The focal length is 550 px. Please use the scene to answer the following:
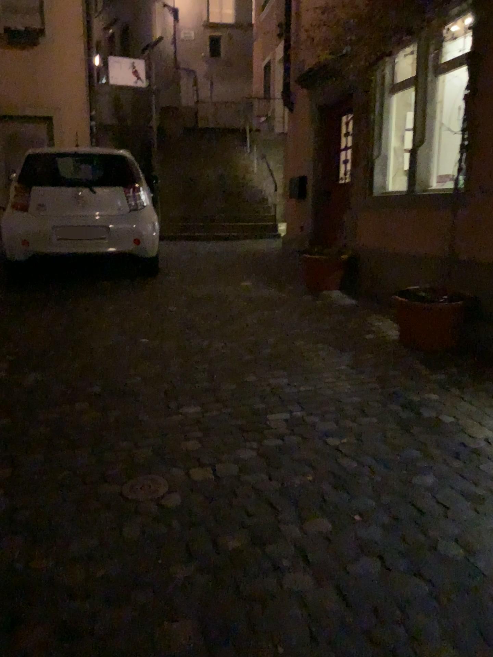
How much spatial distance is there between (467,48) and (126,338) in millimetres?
3162

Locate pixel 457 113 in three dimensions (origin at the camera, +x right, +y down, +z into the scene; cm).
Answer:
(152, -150, 393)

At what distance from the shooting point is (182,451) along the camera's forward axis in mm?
2516

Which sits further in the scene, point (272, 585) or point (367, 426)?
point (367, 426)

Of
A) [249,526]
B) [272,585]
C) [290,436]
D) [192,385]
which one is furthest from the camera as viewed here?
[192,385]

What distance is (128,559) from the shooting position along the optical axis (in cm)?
184

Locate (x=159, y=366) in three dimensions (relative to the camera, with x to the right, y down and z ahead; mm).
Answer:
(-556, 295, 3527)

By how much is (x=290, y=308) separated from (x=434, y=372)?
1658 millimetres

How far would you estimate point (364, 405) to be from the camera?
9.73ft

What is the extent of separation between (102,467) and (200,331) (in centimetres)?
194

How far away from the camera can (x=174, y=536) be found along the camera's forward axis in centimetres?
195

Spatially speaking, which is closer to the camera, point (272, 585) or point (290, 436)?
point (272, 585)

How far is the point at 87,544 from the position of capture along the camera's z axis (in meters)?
1.90

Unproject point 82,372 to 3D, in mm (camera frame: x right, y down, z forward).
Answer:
(-1030, 321, 3453)

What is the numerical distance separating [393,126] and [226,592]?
4413mm

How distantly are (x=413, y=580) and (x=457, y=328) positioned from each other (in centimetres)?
244

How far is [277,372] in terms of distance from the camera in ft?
11.3

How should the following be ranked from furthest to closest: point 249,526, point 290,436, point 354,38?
1. point 354,38
2. point 290,436
3. point 249,526

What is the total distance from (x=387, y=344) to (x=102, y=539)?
263 cm

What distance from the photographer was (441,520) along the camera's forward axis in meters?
2.00

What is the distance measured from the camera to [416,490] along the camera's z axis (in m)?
2.19

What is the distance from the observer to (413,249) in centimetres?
471
